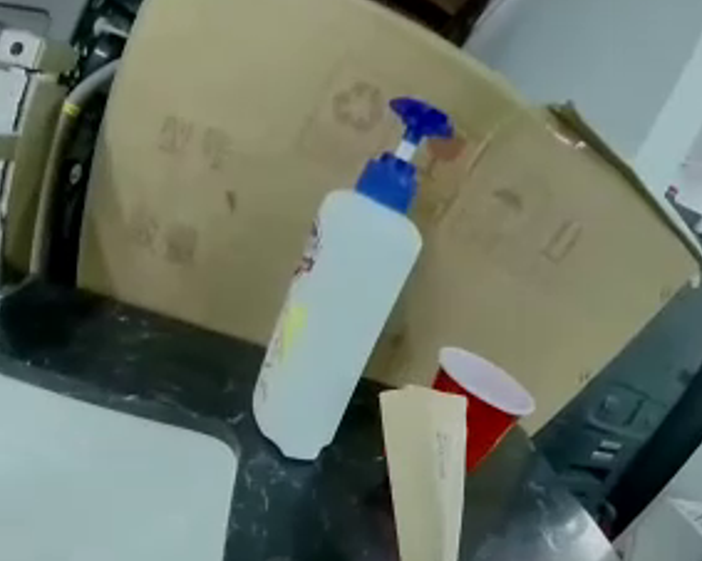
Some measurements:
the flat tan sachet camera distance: 4.2 inches.
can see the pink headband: N.
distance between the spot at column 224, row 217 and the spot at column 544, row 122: 9.2 inches.
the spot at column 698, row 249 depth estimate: 10.6 inches.
